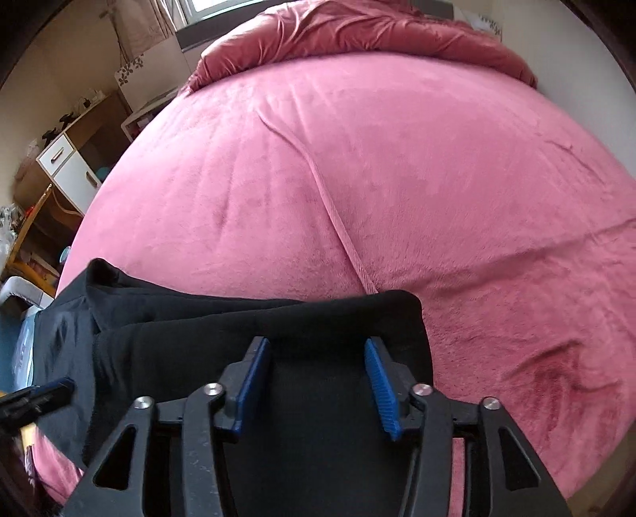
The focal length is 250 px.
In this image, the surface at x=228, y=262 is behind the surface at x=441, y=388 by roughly 7 cm.
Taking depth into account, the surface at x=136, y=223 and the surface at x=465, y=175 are 43 cm apart.
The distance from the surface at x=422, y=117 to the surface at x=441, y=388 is 38 cm.
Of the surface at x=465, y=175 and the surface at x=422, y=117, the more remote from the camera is the surface at x=422, y=117.
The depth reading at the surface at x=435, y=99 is 35 cm.
